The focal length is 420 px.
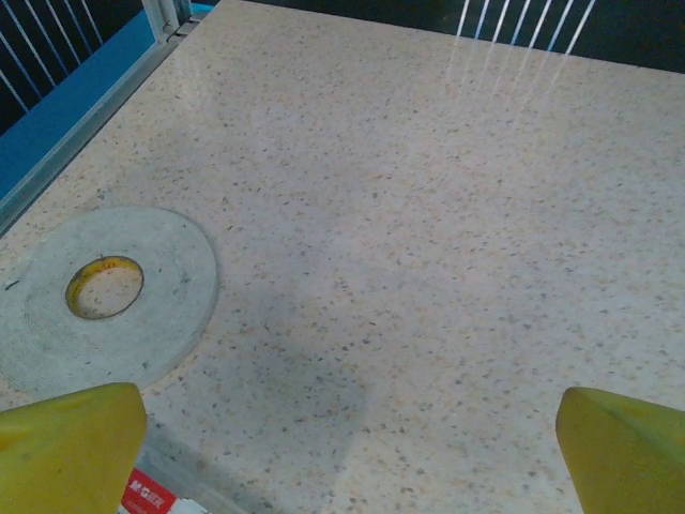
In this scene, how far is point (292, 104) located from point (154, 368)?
0.240 meters

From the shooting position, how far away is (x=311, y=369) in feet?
0.725

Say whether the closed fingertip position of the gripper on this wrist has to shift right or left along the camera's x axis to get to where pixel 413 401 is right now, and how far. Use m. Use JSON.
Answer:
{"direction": "right", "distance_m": 0.035}

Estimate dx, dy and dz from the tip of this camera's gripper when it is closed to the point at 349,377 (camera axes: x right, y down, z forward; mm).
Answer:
(2, 29, 126)

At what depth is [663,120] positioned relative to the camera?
361mm

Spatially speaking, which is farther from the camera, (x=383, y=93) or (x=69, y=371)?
(x=383, y=93)

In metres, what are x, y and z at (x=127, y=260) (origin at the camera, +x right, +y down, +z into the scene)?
(-0.127, 0.003, 0.245)

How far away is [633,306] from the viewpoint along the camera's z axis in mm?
251

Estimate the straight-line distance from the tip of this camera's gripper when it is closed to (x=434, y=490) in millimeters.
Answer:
129

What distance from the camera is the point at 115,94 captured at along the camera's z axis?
37.2cm

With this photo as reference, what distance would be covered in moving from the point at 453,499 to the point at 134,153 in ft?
0.999

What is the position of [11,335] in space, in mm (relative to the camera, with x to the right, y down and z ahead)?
(-174, 42, 217)

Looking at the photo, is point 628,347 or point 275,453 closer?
point 275,453

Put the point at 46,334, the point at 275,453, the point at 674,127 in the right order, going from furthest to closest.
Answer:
the point at 674,127 → the point at 46,334 → the point at 275,453

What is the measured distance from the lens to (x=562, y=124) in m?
0.351

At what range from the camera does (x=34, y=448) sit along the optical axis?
6.5cm

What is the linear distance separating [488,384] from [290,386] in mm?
104

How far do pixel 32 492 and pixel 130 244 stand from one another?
0.686ft

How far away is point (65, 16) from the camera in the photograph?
362mm

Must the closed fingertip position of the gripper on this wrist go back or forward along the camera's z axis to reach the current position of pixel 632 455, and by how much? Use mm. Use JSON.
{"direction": "back", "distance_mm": 23}

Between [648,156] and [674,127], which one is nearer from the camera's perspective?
[648,156]

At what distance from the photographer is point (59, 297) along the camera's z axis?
0.230 metres

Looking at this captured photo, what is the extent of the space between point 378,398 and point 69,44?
1.333 ft

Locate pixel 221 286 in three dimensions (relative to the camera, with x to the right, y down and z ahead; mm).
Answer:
(-72, 18, 248)

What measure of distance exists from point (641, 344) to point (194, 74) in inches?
15.62

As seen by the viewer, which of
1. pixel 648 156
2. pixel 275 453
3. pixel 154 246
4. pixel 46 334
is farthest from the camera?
pixel 648 156

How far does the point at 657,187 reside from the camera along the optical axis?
311 millimetres
